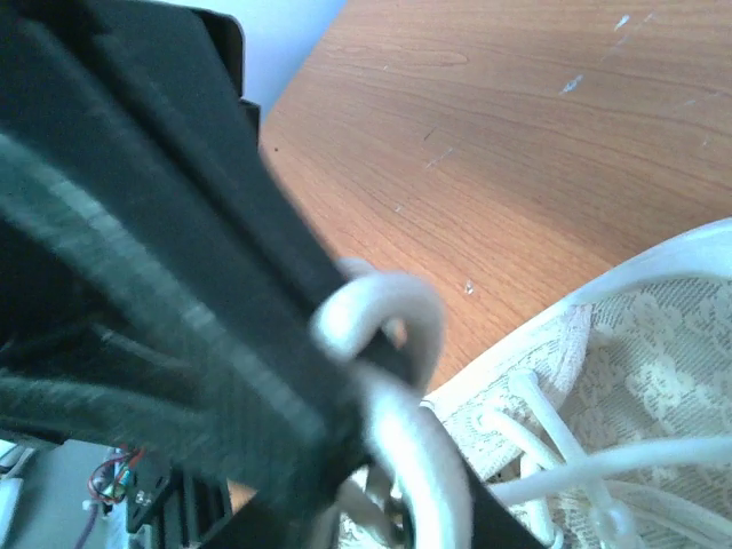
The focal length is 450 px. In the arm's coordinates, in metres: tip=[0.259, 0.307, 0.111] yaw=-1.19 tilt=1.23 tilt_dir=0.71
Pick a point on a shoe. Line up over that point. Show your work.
Shoe: at (611, 386)
Where the gripper would land: (371, 432)
Error right in the picture ≈ 0.033 m
Error up in the picture ≈ 0.022 m
Picture right, in the arm's axes = (cos(yaw), sin(yaw)) = (cos(-1.19), sin(-1.19)) = (0.372, -0.928)
Picture up, in the arm's axes = (-sin(yaw), cos(yaw)) = (0.928, 0.372)
Move = error right × picture right + error up × picture up = 0.033 × (0.372, -0.928) + 0.022 × (0.928, 0.372) = (0.033, -0.022) m
Target = tip + move = (0.259, 0.307) + (0.033, -0.022) = (0.292, 0.285) m
Length of the move = √(0.033² + (-0.022)²) = 0.040 m
Lined up already (within 0.02 m)? 0.040 ≥ 0.02, so no
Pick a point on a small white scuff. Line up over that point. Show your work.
Small white scuff: at (573, 85)
Where the gripper would land: (371, 432)
Error right in the picture ≈ 0.057 m
Error up in the picture ≈ 0.191 m
Picture right, in the arm's axes = (cos(yaw), sin(yaw)) = (cos(-1.19), sin(-1.19)) = (0.372, -0.928)
Picture up, in the arm's axes = (-sin(yaw), cos(yaw)) = (0.928, 0.372)
Move = error right × picture right + error up × picture up = 0.057 × (0.372, -0.928) + 0.191 × (0.928, 0.372) = (0.198, 0.018) m
Target = tip + move = (0.259, 0.307) + (0.198, 0.018) = (0.457, 0.325) m
Length of the move = √(0.198² + 0.018²) = 0.199 m
Lined up already (within 0.02 m)? 0.199 ≥ 0.02, so no
